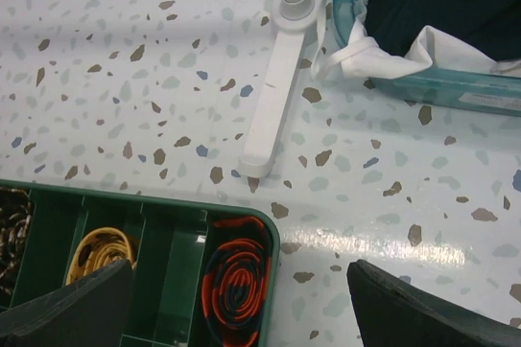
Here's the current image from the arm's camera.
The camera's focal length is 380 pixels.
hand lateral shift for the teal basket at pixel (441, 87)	right: 156 mm
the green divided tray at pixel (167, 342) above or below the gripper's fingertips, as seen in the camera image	below
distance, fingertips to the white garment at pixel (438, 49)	251 mm
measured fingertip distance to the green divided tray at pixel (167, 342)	240 mm
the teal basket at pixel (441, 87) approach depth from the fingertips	185 mm
